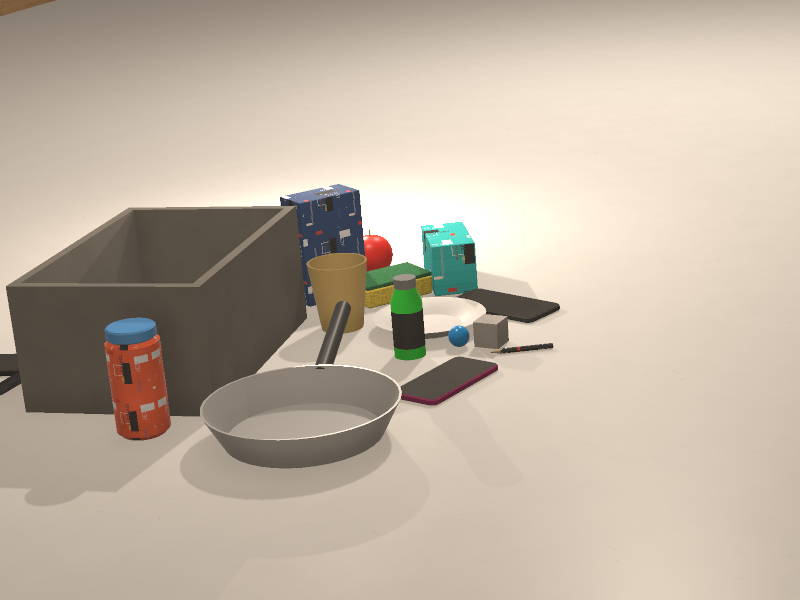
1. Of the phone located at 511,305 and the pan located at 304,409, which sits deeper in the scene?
the phone
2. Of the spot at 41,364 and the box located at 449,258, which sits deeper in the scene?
the box located at 449,258
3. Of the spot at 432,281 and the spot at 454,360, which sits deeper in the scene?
the spot at 432,281
